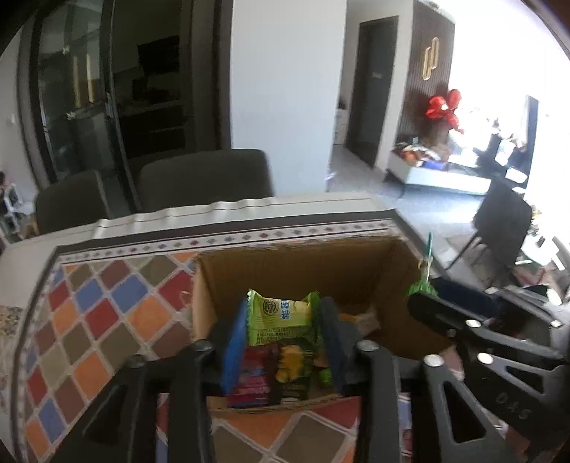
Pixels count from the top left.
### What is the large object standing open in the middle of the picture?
It is an open cardboard box.

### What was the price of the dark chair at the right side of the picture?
The photo cannot show that.

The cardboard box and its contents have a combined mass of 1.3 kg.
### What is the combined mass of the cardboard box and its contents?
The combined mass is 1.3 kg.

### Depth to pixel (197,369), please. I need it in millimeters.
62 mm

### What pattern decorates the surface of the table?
Multicoloured diamond shapes.

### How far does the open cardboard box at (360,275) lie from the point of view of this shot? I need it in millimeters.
277 mm

